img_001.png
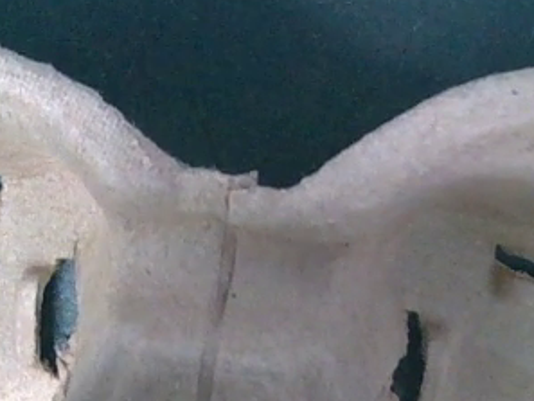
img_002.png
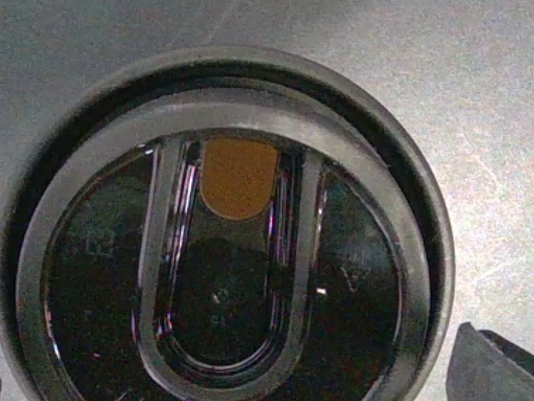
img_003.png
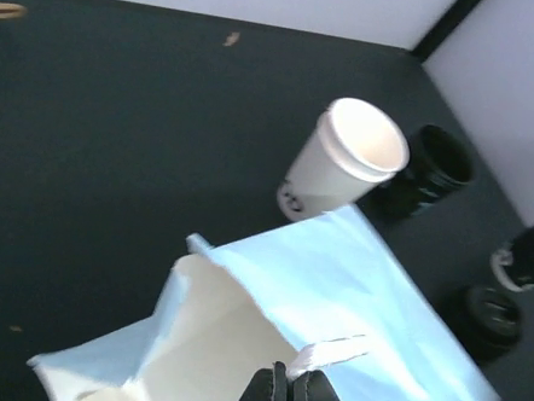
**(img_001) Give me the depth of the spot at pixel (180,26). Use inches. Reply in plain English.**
Roughly 5 inches.

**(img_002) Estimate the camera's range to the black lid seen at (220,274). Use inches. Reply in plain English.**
I'd say 4 inches.

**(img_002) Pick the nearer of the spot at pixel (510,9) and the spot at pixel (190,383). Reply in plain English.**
The nearer one is the spot at pixel (190,383).

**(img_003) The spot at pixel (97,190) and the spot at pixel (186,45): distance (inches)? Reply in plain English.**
I'd say 10 inches.

